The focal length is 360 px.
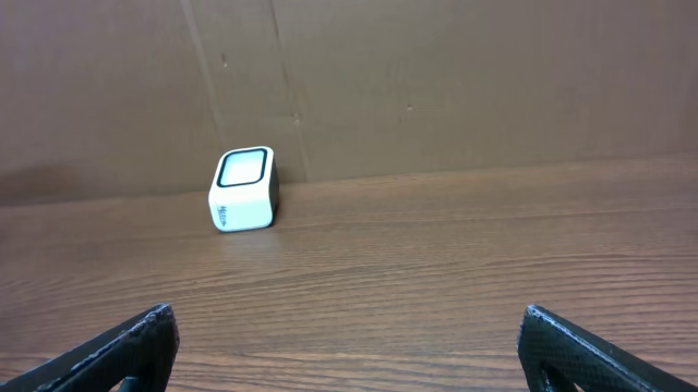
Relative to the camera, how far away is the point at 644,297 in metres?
0.312

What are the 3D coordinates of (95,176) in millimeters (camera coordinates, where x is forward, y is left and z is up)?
(715, 510, 36)

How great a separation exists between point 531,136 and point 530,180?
0.256 ft

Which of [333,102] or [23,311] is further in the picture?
[333,102]

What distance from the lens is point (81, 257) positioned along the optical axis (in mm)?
520

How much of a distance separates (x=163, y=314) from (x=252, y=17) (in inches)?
21.86

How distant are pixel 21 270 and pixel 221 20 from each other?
0.477 m

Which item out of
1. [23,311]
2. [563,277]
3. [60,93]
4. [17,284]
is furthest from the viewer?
[60,93]

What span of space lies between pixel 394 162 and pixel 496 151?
0.557 feet

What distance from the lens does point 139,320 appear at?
0.081 m

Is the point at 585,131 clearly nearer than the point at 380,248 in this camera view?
No

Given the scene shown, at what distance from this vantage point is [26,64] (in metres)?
0.627

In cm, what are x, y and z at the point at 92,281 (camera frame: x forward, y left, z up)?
(45.9, 33.2, -11.4)

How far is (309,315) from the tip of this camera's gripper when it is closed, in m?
0.272

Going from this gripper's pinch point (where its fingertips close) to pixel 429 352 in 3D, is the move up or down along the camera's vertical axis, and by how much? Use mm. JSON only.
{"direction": "down", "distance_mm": 96}

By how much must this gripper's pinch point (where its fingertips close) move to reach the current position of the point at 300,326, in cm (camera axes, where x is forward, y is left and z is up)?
(24.4, 4.3, -9.1)

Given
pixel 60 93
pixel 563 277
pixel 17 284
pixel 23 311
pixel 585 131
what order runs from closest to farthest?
pixel 563 277 < pixel 23 311 < pixel 17 284 < pixel 585 131 < pixel 60 93

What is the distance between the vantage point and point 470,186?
548 millimetres

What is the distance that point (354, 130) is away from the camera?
1.971 ft

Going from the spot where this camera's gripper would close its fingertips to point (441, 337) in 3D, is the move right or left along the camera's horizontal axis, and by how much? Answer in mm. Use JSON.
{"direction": "right", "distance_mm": 83}

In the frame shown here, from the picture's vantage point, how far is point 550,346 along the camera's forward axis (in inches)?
3.17

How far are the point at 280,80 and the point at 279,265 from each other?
1.025 feet

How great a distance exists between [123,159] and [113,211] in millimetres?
105

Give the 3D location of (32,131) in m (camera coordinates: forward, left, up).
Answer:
(0.688, 0.616, 0.125)

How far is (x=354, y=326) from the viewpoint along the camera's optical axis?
329 millimetres

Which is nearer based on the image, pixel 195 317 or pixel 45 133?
pixel 195 317

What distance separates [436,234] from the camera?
1.461ft
